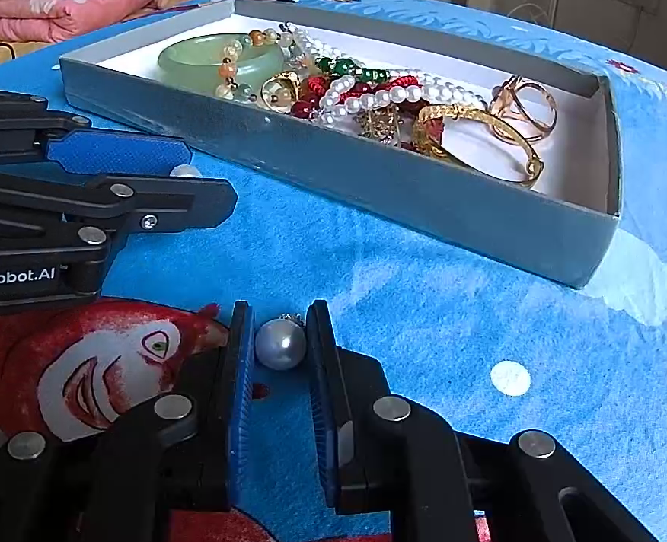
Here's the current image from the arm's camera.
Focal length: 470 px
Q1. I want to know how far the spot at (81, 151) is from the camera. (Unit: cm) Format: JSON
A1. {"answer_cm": 15.6}

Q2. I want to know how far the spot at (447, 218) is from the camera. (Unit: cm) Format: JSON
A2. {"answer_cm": 16.1}

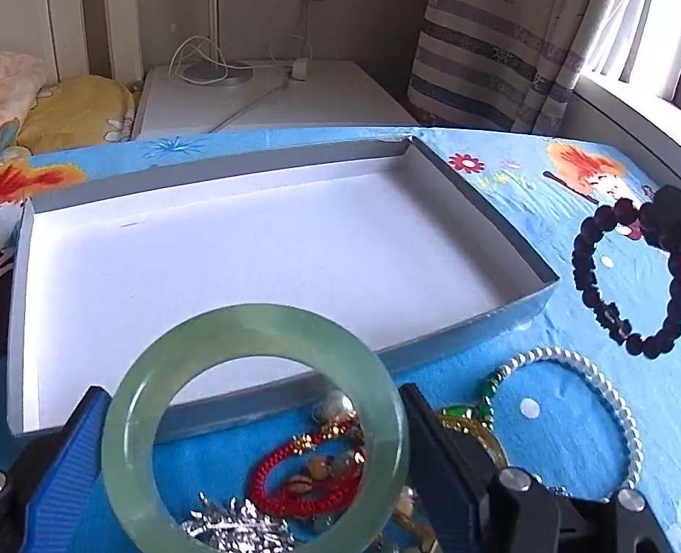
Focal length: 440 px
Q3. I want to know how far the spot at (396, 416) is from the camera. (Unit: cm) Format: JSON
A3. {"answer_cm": 9.8}

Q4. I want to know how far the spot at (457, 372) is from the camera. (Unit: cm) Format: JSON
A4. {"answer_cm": 22.9}

